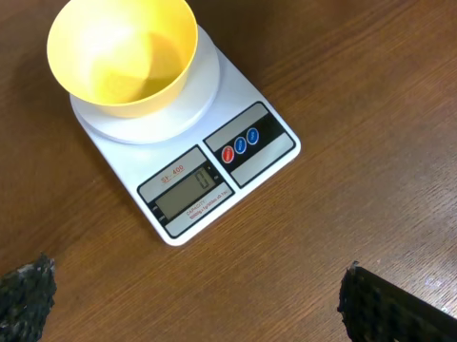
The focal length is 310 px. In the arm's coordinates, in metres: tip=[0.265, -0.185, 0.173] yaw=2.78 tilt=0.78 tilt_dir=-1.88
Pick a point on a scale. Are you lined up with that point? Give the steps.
Scale: at (211, 166)
Where the gripper would land if lowered straight down: (212, 277)
Gap right in the image ≈ 0.001 m
Gap up in the image ≈ 0.094 m
Image right, in the arm's axes = (cos(yaw), sin(yaw)) = (cos(2.78), sin(2.78)) = (-0.935, 0.354)
Image up, in the arm's axes = (-sin(yaw), cos(yaw)) = (-0.354, -0.935)
Move = gap right × image right + gap up × image up = 0.001 × (-0.935, 0.354) + 0.094 × (-0.354, -0.935) = (-0.034, -0.088) m
New position = tip + move = (0.265, -0.185) + (-0.034, -0.088) = (0.231, -0.273) m
Length of the move = √((-0.034)² + (-0.088)²) = 0.094 m
Lined up (within 0.02 m)? 0.094 ≥ 0.02, so no
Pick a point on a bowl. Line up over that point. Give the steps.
Bowl: at (124, 52)
Where the gripper would land if lowered straight down: (212, 277)
Gap right in the image ≈ -0.081 m
Gap up in the image ≈ 0.199 m
Image right, in the arm's axes = (cos(yaw), sin(yaw)) = (cos(2.78), sin(2.78)) = (-0.935, 0.354)
Image up, in the arm's axes = (-sin(yaw), cos(yaw)) = (-0.354, -0.935)
Move = gap right × image right + gap up × image up = -0.081 × (-0.935, 0.354) + 0.199 × (-0.354, -0.935) = (0.005, -0.215) m
New position = tip + move = (0.265, -0.185) + (0.005, -0.215) = (0.270, -0.400) m
Length of the move = √(0.005² + (-0.215)²) = 0.215 m
Lined up to begin with (within 0.02 m)? 0.215 ≥ 0.02, so no
